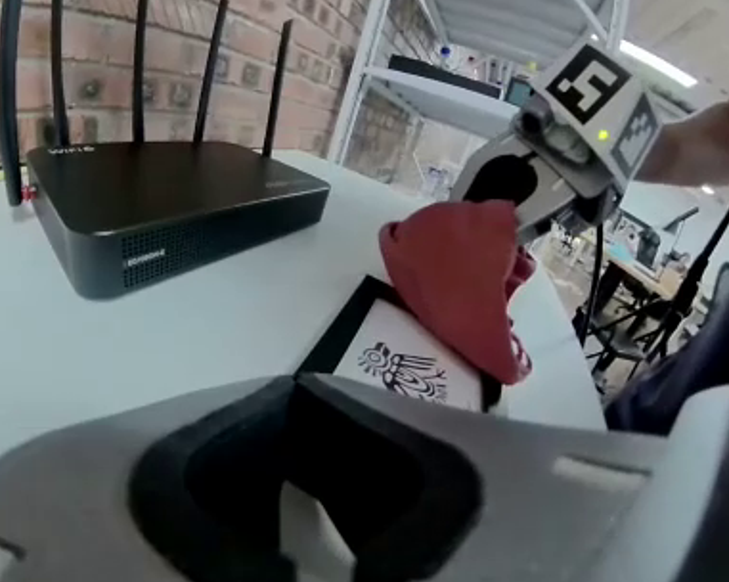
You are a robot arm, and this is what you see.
1. Less than 400 mm between the lens and the cloth @ (462, 282)?
Yes.
2. What's the z-distance of point (366, 408) from the camera? Reply in plain English.
The camera is separated from point (366, 408) by 85 mm.
3. What's the camera depth reading for point (548, 305)? Reply in plain English.
Point (548, 305) appears at a camera distance of 364 mm.
